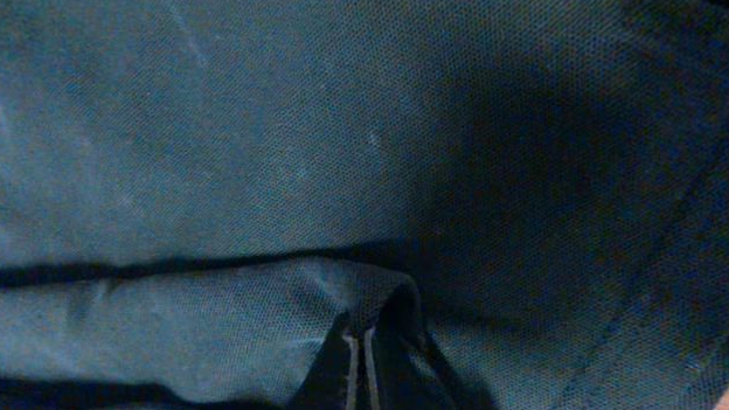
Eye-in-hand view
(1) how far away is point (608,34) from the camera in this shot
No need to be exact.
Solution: Roughly 0.08 m
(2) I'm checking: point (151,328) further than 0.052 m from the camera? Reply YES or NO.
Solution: YES
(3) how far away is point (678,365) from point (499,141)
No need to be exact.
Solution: Roughly 0.06 m
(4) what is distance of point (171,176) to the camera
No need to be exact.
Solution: Roughly 0.12 m
